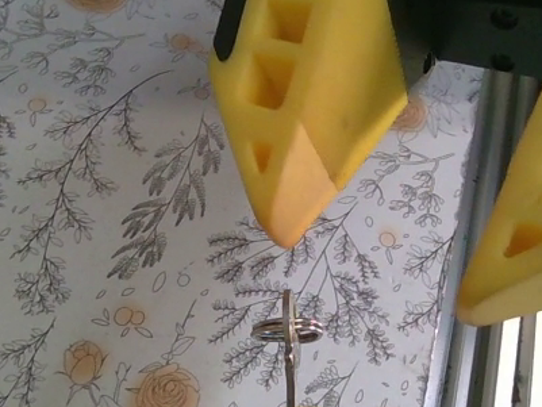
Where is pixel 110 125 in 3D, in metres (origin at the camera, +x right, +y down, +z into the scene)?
(-0.087, -0.042, 0.292)

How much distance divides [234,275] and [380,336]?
0.078 m

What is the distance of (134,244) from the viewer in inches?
10.13

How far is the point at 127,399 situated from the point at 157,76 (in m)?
0.184

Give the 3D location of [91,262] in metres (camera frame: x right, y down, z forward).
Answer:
(-0.085, 0.028, 0.249)

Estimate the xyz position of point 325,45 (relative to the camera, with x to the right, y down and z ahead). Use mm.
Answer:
(10, -29, 98)

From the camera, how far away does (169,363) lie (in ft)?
0.755

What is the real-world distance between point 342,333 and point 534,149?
18.7 cm

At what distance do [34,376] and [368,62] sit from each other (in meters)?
0.189

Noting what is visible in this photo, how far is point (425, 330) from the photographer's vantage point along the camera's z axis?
258 millimetres

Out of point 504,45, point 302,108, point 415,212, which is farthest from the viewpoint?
point 415,212

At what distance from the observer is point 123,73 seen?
12.29 inches

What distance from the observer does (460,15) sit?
0.135 metres

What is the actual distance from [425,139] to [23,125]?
22.8 cm

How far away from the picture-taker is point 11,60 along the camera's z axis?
304mm

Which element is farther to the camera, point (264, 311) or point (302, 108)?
point (264, 311)

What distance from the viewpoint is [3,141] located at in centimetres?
27.5

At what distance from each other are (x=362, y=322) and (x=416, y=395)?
0.139 ft

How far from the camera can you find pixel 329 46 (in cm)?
10.0

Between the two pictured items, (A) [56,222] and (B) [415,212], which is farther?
(B) [415,212]

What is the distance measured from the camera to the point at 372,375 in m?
0.242

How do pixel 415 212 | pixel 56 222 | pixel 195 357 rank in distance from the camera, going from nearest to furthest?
pixel 195 357, pixel 56 222, pixel 415 212

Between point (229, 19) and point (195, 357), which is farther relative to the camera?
point (195, 357)
